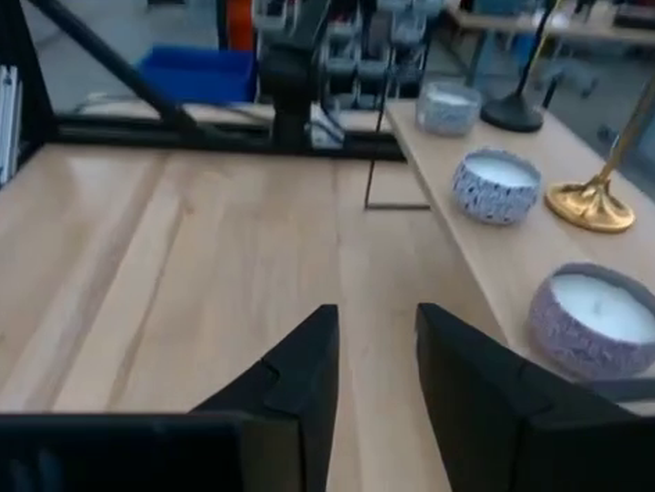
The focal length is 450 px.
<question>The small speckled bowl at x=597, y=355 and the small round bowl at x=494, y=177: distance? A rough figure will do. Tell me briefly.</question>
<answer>Just about 6 in.</answer>
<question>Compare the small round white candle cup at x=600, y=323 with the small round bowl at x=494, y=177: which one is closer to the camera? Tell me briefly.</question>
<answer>The small round white candle cup sits closer.</answer>
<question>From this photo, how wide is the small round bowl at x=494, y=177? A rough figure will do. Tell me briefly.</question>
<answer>Somewhere near 2 in.</answer>
